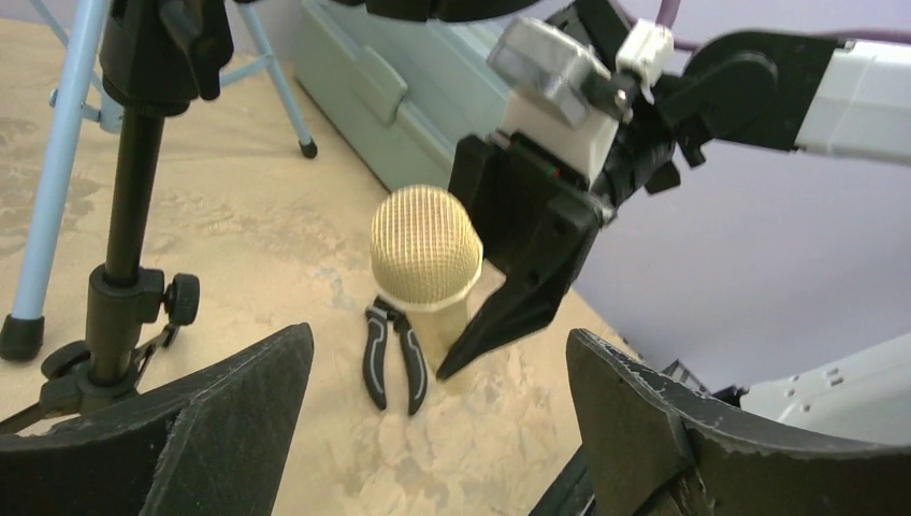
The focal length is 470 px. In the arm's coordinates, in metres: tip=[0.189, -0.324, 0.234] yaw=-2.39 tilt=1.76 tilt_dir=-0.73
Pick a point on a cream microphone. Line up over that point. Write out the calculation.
Cream microphone: pixel (425, 241)
Going straight down, the gripper lands: below the picture
Offset right in the picture ≈ -0.010 m
Offset up in the picture ≈ 0.041 m
Picture right, in the arm's axes = (cos(yaw), sin(yaw)) = (cos(-2.39), sin(-2.39)) = (-0.731, -0.683)
Picture up, in the arm's axes = (-sin(yaw), cos(yaw)) = (0.683, -0.731)
Move = offset right × picture right + offset up × picture up = -0.010 × (-0.731, -0.683) + 0.041 × (0.683, -0.731) = (0.035, -0.023) m
New position = tip + move = (0.189, -0.324) + (0.035, -0.023) = (0.224, -0.347) m
Distance to move = √(0.035² + (-0.023)²) = 0.042 m
Already lined up (within 0.02 m)? 0.042 ≥ 0.02, so no
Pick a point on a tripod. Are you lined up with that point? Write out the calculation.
Tripod: pixel (165, 45)
Going straight down, the gripper lands: below the picture
Offset right in the picture ≈ -0.099 m
Offset up in the picture ≈ 0.021 m
Picture right, in the arm's axes = (cos(yaw), sin(yaw)) = (cos(-2.39), sin(-2.39)) = (-0.731, -0.683)
Picture up, in the arm's axes = (-sin(yaw), cos(yaw)) = (0.683, -0.731)
Move = offset right × picture right + offset up × picture up = -0.099 × (-0.731, -0.683) + 0.021 × (0.683, -0.731) = (0.087, 0.052) m
New position = tip + move = (0.189, -0.324) + (0.087, 0.052) = (0.276, -0.272) m
Distance to move = √(0.087² + 0.052²) = 0.101 m
Lined up (within 0.02 m)? 0.101 ≥ 0.02, so no
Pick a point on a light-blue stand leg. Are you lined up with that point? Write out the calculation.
Light-blue stand leg: pixel (24, 325)
Going straight down, the gripper lands: below the picture
Offset right in the picture ≈ -0.181 m
Offset up in the picture ≈ 0.092 m
Picture right, in the arm's axes = (cos(yaw), sin(yaw)) = (cos(-2.39), sin(-2.39)) = (-0.731, -0.683)
Picture up, in the arm's axes = (-sin(yaw), cos(yaw)) = (0.683, -0.731)
Move = offset right × picture right + offset up × picture up = -0.181 × (-0.731, -0.683) + 0.092 × (0.683, -0.731) = (0.195, 0.056) m
New position = tip + move = (0.189, -0.324) + (0.195, 0.056) = (0.384, -0.268) m
Distance to move = √(0.195² + 0.056²) = 0.203 m
Lined up (within 0.02 m)? 0.203 ≥ 0.02, so no
